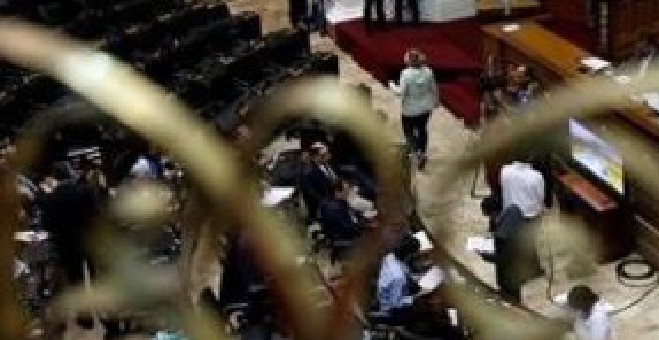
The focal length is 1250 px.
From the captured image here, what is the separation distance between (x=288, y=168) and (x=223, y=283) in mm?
2711

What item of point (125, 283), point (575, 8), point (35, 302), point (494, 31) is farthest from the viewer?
point (575, 8)

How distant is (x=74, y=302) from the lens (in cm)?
182

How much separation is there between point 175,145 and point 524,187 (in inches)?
312

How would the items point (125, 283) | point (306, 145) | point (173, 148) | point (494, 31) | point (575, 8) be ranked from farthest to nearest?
point (575, 8) → point (494, 31) → point (306, 145) → point (125, 283) → point (173, 148)

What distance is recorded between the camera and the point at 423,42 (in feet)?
47.9

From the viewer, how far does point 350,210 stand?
8.98 m

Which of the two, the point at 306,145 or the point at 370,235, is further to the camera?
the point at 306,145

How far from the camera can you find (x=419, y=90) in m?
11.0

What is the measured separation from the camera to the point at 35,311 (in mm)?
7788

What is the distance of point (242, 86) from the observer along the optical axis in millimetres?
12207

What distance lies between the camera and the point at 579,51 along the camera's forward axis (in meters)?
11.2

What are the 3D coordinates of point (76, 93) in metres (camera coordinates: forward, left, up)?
(1.15, 0.22, 0.07)

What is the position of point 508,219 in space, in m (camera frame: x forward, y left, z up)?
(8.41, -1.21, -0.34)

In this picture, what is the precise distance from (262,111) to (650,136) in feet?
27.6

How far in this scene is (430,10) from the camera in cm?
1548

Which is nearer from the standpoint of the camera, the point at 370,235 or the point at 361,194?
the point at 370,235

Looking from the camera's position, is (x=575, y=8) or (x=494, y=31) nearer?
(x=494, y=31)

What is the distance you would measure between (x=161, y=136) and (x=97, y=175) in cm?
810

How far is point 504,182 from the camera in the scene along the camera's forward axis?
9018 mm

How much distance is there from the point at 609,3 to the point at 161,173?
207 inches

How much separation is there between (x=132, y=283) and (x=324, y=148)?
27.5 ft

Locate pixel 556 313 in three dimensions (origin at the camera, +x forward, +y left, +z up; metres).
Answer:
(8.44, -1.55, -0.98)
